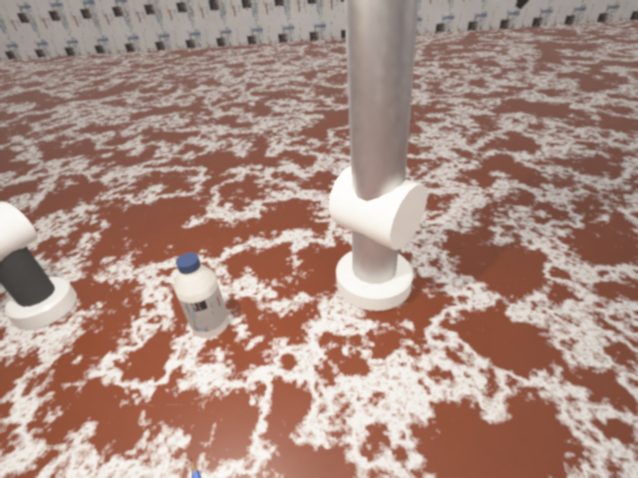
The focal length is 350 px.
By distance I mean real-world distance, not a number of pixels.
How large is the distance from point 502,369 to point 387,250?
217mm

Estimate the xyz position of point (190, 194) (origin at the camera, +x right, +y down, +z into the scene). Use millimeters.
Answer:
(-323, -112, 890)

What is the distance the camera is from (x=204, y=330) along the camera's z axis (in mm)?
521

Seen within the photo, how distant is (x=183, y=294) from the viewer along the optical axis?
18.81 inches

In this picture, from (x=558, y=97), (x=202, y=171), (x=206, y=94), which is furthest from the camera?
(x=206, y=94)

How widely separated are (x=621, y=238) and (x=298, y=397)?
2.175 ft

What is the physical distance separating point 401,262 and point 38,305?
58.6cm

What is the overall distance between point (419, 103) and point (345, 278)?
105.7 cm

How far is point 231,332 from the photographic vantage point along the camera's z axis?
1.769 feet

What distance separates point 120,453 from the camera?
0.409 metres

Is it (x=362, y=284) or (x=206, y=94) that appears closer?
(x=362, y=284)

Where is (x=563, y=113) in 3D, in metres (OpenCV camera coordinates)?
(0.832, -0.429, 1.201)

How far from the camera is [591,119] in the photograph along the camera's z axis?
1.144 m

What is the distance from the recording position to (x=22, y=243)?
516 mm

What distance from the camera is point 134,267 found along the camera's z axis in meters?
0.675

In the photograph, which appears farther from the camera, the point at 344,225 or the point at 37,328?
the point at 37,328

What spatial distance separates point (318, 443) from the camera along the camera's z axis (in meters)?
0.405
